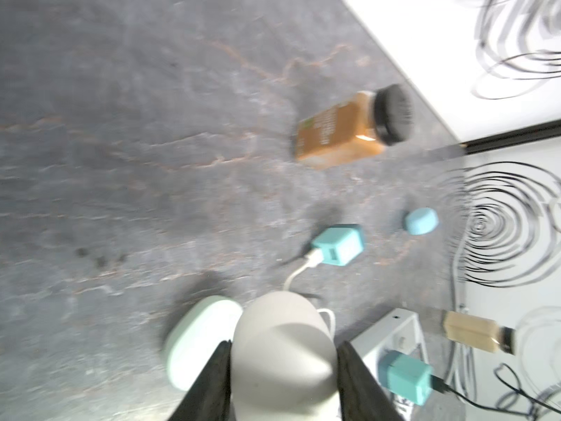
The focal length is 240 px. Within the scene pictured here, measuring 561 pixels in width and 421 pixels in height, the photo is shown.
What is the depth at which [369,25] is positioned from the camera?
1.294 ft

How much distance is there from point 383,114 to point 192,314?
0.640ft

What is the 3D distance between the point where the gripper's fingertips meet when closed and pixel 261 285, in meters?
0.126

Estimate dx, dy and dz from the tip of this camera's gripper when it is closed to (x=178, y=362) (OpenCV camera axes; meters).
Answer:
(-0.066, 0.039, 0.054)

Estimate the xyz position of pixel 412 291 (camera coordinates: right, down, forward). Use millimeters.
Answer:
(234, 134, 413)

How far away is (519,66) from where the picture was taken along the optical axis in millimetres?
439

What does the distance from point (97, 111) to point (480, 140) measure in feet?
2.791

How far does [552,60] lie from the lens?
0.419 m

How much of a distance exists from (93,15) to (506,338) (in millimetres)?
668

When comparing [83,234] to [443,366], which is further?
[443,366]

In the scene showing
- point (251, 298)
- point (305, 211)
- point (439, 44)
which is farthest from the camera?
point (439, 44)

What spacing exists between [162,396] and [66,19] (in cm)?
23.5

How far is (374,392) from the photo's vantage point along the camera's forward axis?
2.52 inches

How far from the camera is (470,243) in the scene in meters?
0.651

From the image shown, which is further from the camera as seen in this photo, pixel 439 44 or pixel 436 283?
pixel 436 283

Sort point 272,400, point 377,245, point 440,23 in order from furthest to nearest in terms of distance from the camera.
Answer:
point 440,23
point 377,245
point 272,400

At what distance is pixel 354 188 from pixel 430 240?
0.271m

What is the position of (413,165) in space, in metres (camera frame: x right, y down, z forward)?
(0.252, -0.079, 0.443)

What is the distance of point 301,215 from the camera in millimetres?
255

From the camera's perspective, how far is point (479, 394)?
0.577 m

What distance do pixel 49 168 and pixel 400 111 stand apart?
0.235 metres

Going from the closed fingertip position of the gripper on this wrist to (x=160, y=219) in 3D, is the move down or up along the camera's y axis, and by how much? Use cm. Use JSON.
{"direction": "up", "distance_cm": 4.5}

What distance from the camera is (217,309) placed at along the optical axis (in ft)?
0.547

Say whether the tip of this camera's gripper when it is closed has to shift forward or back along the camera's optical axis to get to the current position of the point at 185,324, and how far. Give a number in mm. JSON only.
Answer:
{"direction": "forward", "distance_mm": 66}

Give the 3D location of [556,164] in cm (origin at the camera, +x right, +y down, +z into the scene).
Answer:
(66.1, -10.4, 55.6)

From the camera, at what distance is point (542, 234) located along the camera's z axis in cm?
55.0

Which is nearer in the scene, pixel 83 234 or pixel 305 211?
pixel 83 234
